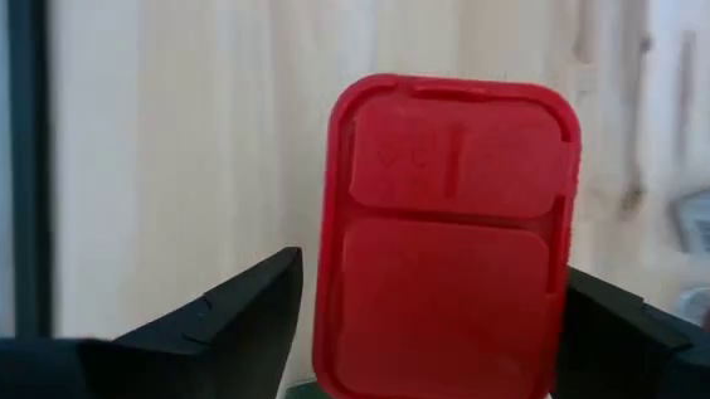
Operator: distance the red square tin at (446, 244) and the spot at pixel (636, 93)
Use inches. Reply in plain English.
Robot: I'd say 11.7 inches.
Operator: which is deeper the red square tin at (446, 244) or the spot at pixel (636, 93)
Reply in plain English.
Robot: The spot at pixel (636, 93) is more distant.
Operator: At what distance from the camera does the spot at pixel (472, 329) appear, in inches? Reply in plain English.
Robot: The depth is 3.1 inches.
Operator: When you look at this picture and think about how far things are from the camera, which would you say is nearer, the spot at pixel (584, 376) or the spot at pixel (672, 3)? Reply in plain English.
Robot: Closer: the spot at pixel (584, 376)
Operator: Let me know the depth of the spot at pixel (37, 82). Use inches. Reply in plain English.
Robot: The depth is 12.2 inches.
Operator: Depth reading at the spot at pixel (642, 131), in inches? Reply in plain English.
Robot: Somewhere near 11.5 inches.
